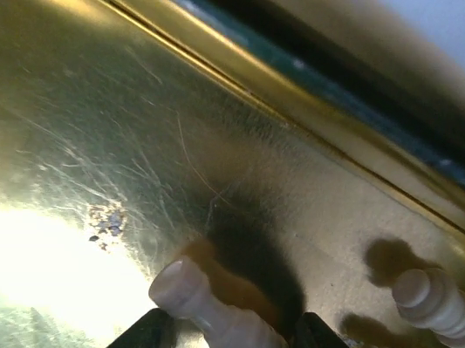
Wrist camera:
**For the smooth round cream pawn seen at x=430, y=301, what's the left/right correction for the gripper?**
Right by 1.8 in.

